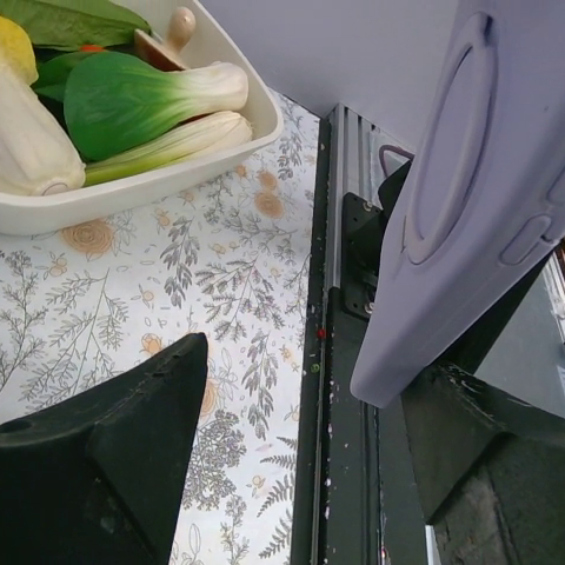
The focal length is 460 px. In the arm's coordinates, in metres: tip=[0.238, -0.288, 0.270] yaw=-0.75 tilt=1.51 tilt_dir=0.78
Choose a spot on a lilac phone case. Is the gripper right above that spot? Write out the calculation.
Lilac phone case: pixel (551, 87)
Going straight down, the gripper lands at: (114, 492)
Gap right in the picture ≈ -0.018 m (measured parallel to the ground, though from here the point appears right of the landing spot)
Gap up in the picture ≈ -0.010 m (measured parallel to the ground, though from here the point appears above the landing spot)
Picture right, in the arm's axes = (cos(yaw), sin(yaw)) = (cos(-0.75), sin(-0.75)) = (0.732, -0.682)
Picture up, in the arm's axes = (-sin(yaw), cos(yaw)) = (0.682, 0.732)
Move = gap right × picture right + gap up × picture up = -0.018 × (0.732, -0.682) + (-0.010) × (0.682, 0.732) = (-0.020, 0.005) m
Target = tip + move = (0.238, -0.288) + (-0.020, 0.005) = (0.218, -0.283) m
Distance to move = √((-0.020)² + 0.005²) = 0.021 m
Lined up (within 0.02 m)? 0.021 ≥ 0.02, so no
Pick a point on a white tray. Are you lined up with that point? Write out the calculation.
White tray: pixel (1, 212)
Going straight down, the gripper lands at: (114, 492)
Gap right in the picture ≈ -0.130 m
Gap up in the picture ≈ 0.151 m
Picture right, in the arm's axes = (cos(yaw), sin(yaw)) = (cos(-0.75), sin(-0.75)) = (0.732, -0.682)
Picture up, in the arm's axes = (-sin(yaw), cos(yaw)) = (0.682, 0.732)
Move = gap right × picture right + gap up × picture up = -0.130 × (0.732, -0.682) + 0.151 × (0.682, 0.732) = (0.008, 0.199) m
Target = tip + move = (0.238, -0.288) + (0.008, 0.199) = (0.246, -0.089) m
Distance to move = √(0.008² + 0.199²) = 0.199 m
Lined up (within 0.02 m)? 0.199 ≥ 0.02, so no
